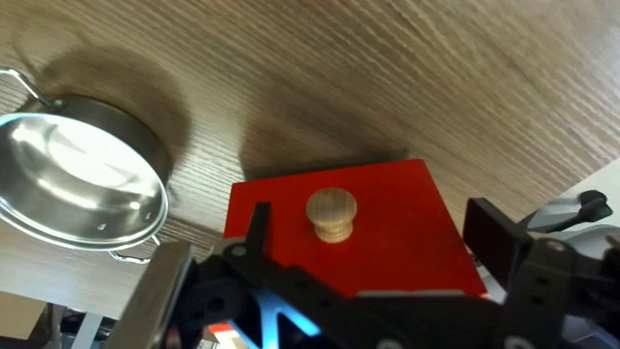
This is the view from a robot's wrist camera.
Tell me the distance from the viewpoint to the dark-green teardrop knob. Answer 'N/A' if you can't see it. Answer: N/A
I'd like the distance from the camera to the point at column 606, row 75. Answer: It's 7.5 in away.
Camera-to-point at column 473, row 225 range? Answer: 6.1 in from the camera.
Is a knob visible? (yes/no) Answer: Yes
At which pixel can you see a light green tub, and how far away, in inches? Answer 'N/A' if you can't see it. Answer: N/A
